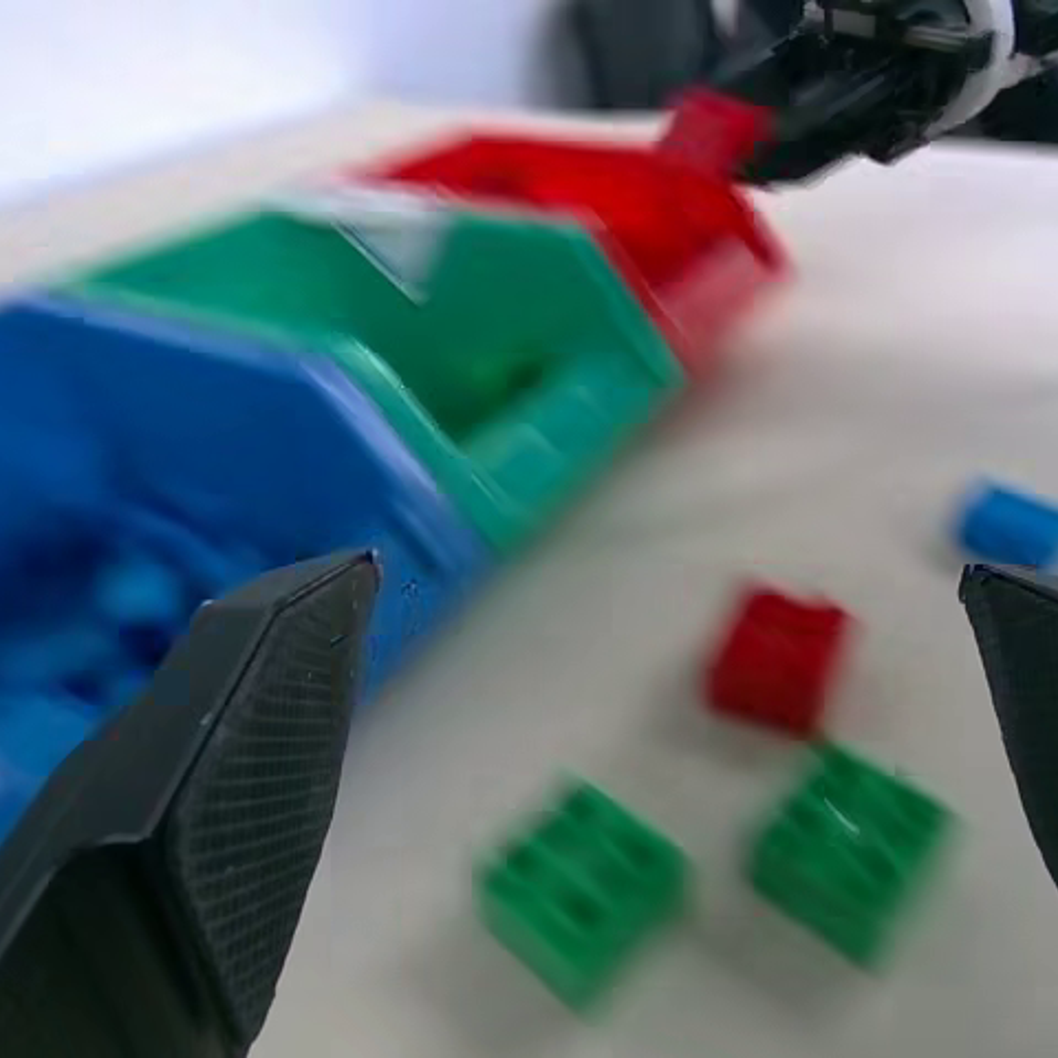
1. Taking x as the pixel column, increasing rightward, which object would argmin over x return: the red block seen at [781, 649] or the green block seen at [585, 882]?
the green block
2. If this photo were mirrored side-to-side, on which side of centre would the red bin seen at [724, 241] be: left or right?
left
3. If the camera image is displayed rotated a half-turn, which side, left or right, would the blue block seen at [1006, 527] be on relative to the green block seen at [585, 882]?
left
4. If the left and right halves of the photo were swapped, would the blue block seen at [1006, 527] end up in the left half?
yes
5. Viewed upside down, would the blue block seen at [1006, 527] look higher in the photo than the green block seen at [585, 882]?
no
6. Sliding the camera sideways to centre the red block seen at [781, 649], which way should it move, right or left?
right
